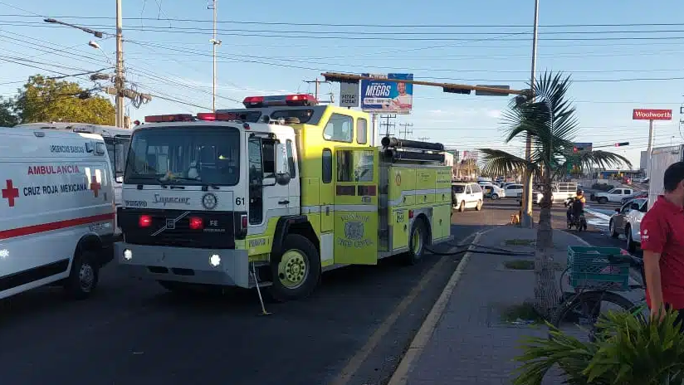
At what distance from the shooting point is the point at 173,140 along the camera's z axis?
9.65 meters

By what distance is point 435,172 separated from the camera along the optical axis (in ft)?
48.2

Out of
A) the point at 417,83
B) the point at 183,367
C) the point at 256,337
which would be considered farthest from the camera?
the point at 417,83

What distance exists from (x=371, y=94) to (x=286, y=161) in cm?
3909

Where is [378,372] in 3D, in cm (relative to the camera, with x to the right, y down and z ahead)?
(38, 185, 684)

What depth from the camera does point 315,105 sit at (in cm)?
1142

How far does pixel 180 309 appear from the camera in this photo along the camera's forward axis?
31.9 ft

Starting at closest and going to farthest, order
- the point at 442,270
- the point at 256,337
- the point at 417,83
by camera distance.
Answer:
the point at 256,337 < the point at 442,270 < the point at 417,83

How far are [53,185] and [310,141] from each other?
384 cm

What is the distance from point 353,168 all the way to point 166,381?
578 cm

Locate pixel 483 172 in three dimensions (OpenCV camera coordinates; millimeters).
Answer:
(1951, -279, 9311)

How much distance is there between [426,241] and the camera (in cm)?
1490

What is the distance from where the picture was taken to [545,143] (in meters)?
8.67

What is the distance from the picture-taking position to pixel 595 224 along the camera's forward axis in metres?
30.4

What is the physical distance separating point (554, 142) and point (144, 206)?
5651 millimetres

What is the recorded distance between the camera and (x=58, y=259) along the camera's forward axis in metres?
9.72

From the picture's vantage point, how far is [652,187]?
60.9ft

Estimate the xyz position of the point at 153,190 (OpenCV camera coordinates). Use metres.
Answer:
(-2.64, -0.03, 9.48)

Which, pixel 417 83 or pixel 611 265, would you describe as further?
pixel 417 83

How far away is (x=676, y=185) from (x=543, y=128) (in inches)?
170

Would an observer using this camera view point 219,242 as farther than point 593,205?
No

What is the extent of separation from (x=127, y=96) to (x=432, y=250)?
21542 millimetres
